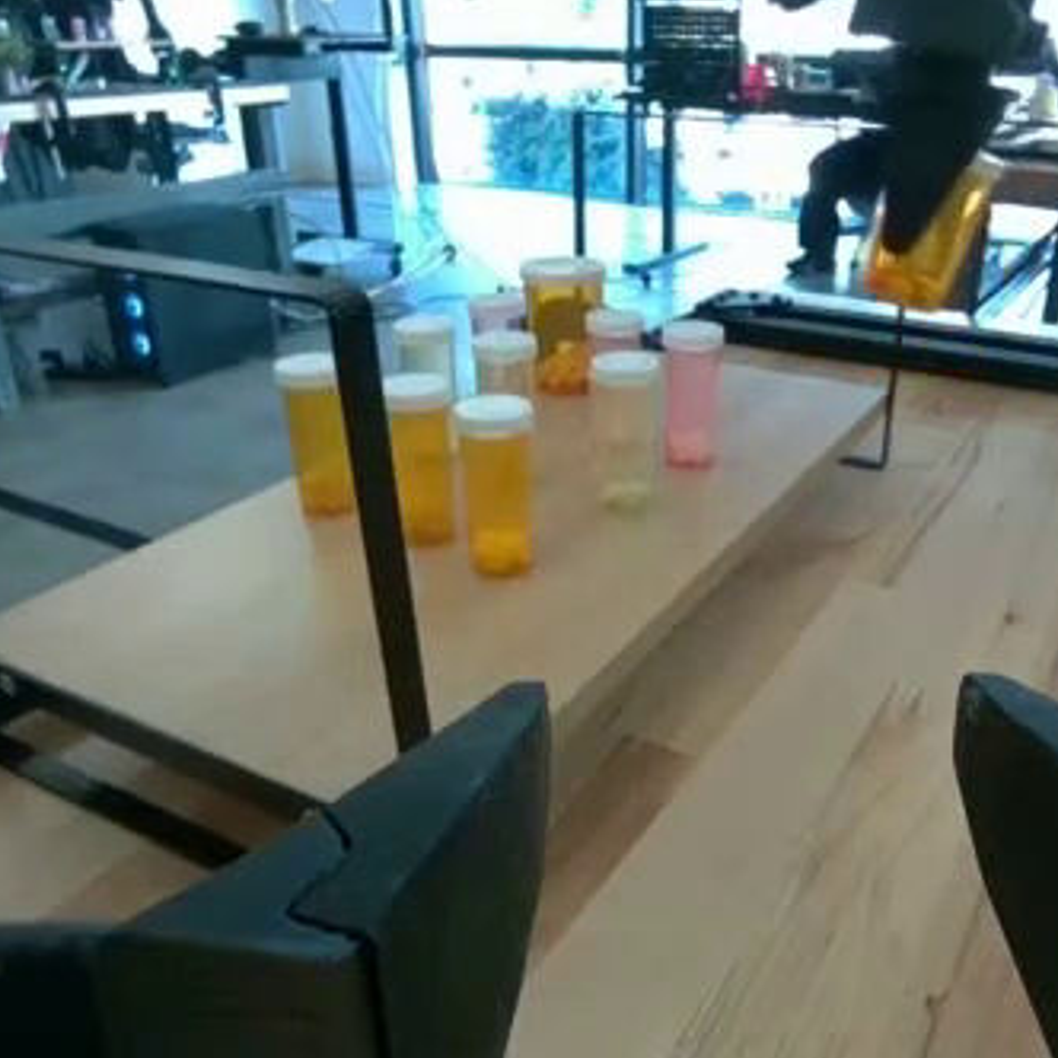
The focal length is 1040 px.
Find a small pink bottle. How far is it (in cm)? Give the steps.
Pixel: (693, 339)
Opposite edges: (691, 323), (691, 466)
Size in pixels = 466 - 323 = 143 px
Actual size ≈ 6.3 cm
Distance = focal length × actual size / size in pixels = 1040 × 6.3 / 143 = 45.8 cm
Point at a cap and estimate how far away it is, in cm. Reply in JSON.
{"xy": [489, 412], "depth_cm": 36.8}
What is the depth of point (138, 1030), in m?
0.038
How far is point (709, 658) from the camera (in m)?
0.413
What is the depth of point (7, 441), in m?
2.913
